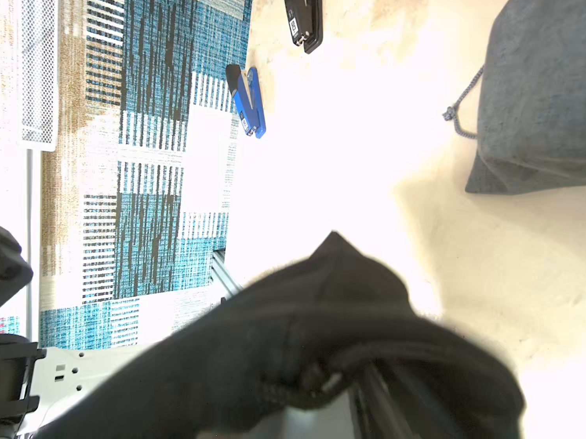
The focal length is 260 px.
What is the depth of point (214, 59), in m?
0.654
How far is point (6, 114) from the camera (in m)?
0.483
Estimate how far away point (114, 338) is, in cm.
68.7
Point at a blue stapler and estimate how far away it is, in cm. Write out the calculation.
Pixel: (242, 83)
Edges: (240, 67), (251, 135)
Size in the image = √((251 − 240)² + (135 − 67)²) = 69 px
True size ≈ 14.3 cm
Distance from the camera = focal length × true size / size in the image = 260 × 14.3 / 69 = 53.9 cm
